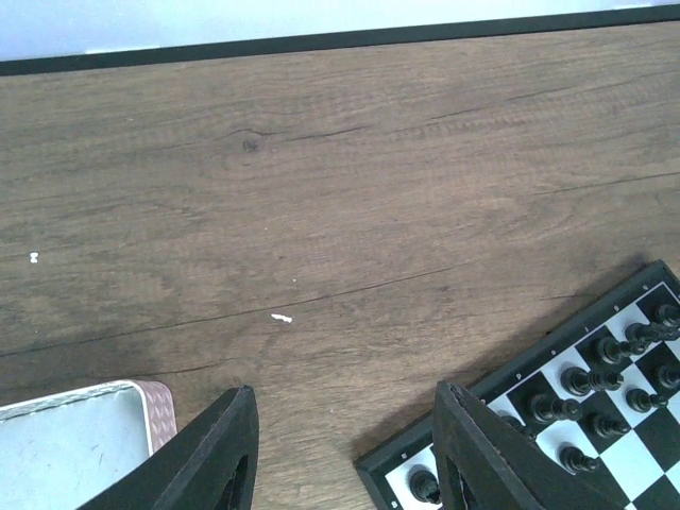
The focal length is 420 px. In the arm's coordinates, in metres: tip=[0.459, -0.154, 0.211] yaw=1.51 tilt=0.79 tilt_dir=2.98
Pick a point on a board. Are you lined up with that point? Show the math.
Board: pixel (635, 472)
Where the gripper would land if lowered vertically: (320, 412)
Gap right in the image ≈ 0.205 m
Gap up in the image ≈ -0.041 m
Image right, in the arm's axes = (cos(yaw), sin(yaw)) = (cos(1.51), sin(1.51)) = (0.061, 0.998)
Image up, in the arm's axes = (-sin(yaw), cos(yaw)) = (-0.998, 0.061)
Move = gap right * image right + gap up * image up = 0.205 * (0.061, 0.998) + (-0.041) * (-0.998, 0.061) = (0.053, 0.202) m
Goal = tip + move = (0.459, -0.154) + (0.053, 0.202) = (0.512, 0.048) m
Distance to move = sqrt(0.053^2 + 0.202^2) = 0.209 m
Lined up (within 0.02 m)? 0.209 >= 0.02, so no
